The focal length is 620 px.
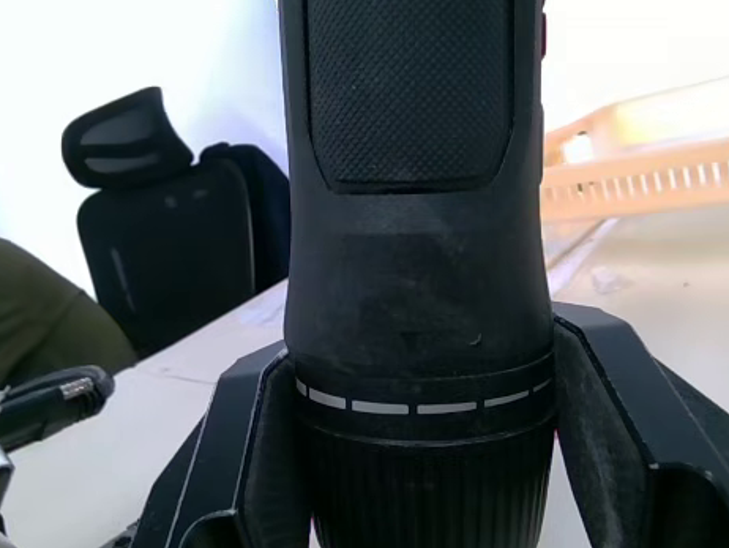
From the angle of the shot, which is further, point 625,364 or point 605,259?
point 605,259

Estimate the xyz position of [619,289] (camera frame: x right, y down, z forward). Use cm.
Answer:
(17.4, 1.1, 42.0)

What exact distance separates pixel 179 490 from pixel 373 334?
0.03m

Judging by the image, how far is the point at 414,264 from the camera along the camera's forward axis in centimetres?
7.4

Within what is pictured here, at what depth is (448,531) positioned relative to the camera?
7.9 cm

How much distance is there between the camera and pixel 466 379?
7.5cm

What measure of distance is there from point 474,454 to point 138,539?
4.0cm

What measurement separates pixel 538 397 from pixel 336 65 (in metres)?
0.05

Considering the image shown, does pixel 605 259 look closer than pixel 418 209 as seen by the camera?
No

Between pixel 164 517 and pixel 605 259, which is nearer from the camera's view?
pixel 164 517

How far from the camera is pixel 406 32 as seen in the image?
0.231ft

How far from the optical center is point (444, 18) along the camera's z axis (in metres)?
0.07

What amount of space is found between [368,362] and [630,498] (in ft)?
0.11

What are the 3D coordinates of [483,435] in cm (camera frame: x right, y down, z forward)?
(1.5, 2.0, 7.6)

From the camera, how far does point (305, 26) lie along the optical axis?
75mm

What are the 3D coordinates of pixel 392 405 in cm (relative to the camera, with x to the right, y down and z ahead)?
(0.3, 1.6, 7.6)

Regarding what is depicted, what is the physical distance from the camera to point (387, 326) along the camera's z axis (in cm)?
7.5

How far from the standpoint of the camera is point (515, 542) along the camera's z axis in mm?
85

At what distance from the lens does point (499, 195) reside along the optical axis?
0.245 feet

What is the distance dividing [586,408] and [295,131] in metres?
0.05

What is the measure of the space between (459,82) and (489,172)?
1.1cm
